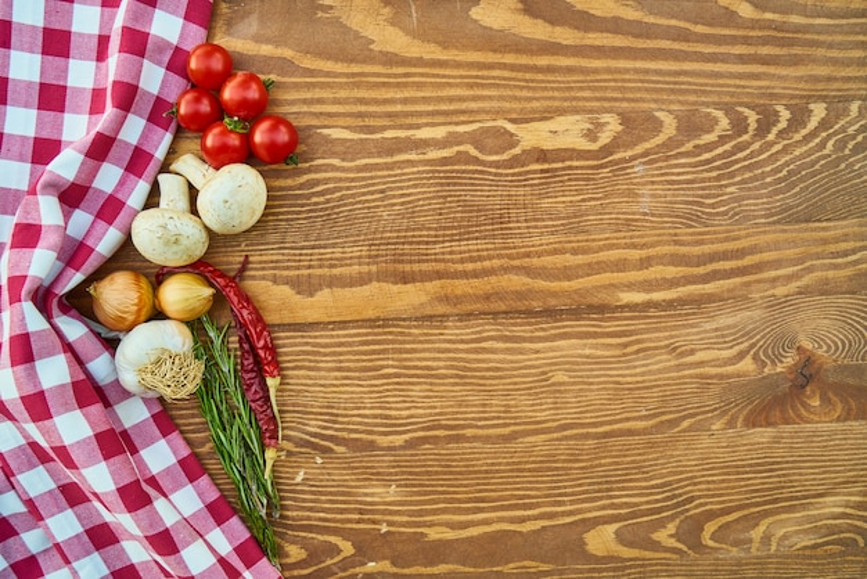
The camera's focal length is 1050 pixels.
Lengthwise, the rosemary sprig comes in at around 20.0 centimeters.
Lengthwise, the white mushroom at <225, 193> comes in at around 7.5 centimeters.
distance from the mushroom cap at <169, 237> to the yellow onion at <122, 299> is roughly 5.8 centimeters
